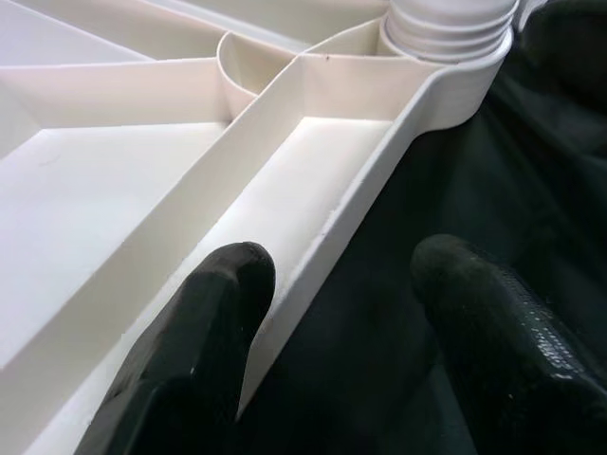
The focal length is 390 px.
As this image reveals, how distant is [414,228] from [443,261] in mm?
72

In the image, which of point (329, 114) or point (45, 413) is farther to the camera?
point (329, 114)

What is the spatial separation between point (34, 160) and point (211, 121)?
0.315 ft

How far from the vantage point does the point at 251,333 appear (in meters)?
0.082

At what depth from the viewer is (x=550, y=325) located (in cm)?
6.1

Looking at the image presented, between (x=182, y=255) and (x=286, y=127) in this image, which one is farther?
(x=286, y=127)

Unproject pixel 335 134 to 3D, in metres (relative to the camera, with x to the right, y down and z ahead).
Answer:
(0.014, -0.046, 0.191)

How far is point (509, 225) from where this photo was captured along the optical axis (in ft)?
0.515

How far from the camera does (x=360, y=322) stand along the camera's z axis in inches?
4.98

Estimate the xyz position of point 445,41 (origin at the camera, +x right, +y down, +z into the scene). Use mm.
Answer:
(56, -75, 156)

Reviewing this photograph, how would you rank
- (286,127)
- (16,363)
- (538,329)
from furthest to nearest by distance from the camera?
(286,127) → (16,363) → (538,329)

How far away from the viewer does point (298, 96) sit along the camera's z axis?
18.3 cm

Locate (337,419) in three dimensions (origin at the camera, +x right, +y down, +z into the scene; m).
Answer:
(0.009, 0.055, 0.110)

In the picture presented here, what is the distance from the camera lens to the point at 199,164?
14.7 cm

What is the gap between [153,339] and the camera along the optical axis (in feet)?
0.201

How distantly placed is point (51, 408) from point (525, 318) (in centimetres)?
12.9

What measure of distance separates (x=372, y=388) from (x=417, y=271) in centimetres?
4.3

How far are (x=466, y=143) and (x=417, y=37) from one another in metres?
0.055

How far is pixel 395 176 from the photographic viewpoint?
0.567ft

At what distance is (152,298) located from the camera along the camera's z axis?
0.454ft

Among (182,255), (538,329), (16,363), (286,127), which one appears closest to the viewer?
(538,329)

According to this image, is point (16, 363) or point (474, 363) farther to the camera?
point (16, 363)

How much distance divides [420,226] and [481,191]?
0.036m
